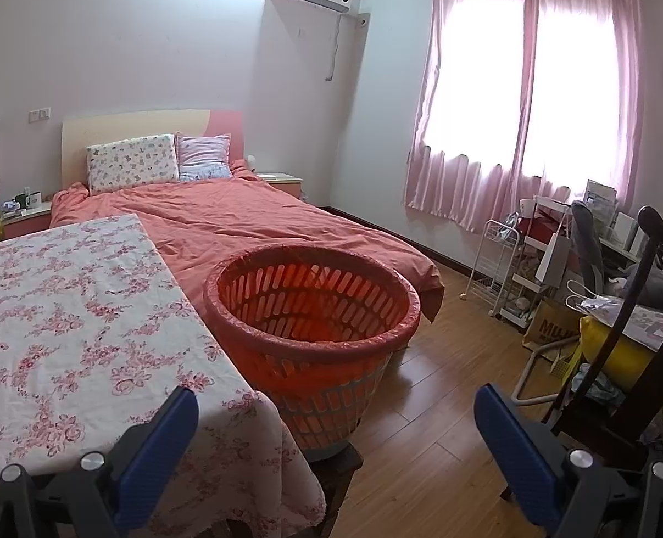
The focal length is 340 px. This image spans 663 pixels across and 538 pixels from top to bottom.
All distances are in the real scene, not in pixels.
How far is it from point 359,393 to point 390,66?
3.163 metres

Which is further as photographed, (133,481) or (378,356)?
(378,356)

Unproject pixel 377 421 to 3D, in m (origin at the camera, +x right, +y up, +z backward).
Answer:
(0.162, -0.539, -1.107)

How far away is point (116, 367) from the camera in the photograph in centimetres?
23.1

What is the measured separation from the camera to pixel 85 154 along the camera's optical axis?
1.827 meters

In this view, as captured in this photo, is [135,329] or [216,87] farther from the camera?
[216,87]

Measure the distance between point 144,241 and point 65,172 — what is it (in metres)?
2.135

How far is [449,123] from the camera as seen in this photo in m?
2.391

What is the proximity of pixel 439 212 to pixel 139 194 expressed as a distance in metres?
2.193

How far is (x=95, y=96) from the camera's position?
69.97 inches

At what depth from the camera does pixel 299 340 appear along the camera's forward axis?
60.0 cm

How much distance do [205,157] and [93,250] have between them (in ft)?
7.047

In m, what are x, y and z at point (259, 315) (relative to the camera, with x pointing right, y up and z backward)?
(-0.119, -0.076, -0.547)

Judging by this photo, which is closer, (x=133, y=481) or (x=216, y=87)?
(x=133, y=481)

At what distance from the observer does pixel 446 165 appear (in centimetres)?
246.9

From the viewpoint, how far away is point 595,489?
0.149 feet

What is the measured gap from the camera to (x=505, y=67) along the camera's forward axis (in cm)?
190.1

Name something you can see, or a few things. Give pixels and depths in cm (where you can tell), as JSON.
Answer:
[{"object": "low dark stool", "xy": [345, 470], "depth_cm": 47.3}, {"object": "table", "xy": [38, 324]}, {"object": "floor", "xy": [450, 379], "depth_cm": 136.1}]
